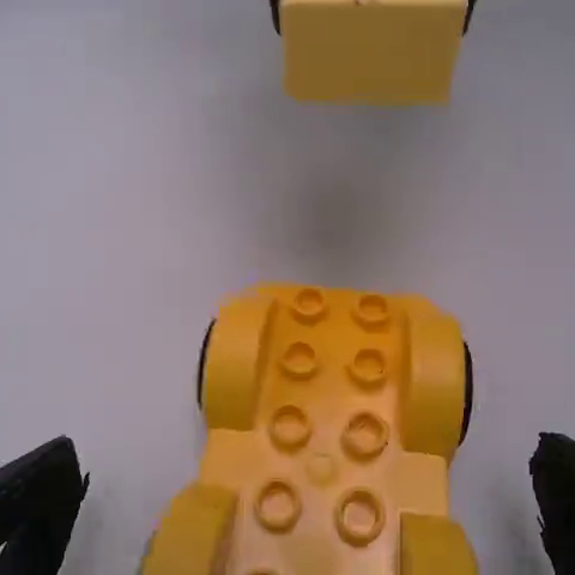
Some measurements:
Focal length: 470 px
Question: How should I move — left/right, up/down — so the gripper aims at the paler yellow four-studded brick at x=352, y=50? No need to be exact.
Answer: 1 centimeter right and 7 centimeters up to line up with the paler yellow four-studded brick at x=352, y=50.

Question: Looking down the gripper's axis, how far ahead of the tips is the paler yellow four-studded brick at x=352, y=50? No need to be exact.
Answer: Approx. 3 centimeters.

